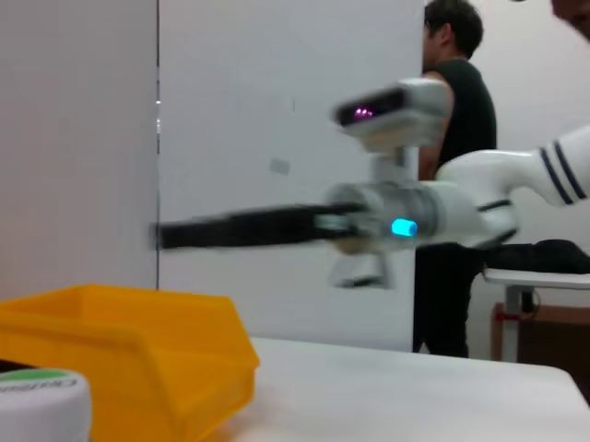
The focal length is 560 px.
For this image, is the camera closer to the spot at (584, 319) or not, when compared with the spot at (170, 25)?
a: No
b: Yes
a
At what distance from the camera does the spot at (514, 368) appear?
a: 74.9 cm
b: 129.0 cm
a
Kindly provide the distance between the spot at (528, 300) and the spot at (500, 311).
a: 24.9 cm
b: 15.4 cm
b
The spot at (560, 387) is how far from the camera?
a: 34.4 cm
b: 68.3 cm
b
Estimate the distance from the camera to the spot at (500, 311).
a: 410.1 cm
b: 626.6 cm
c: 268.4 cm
c
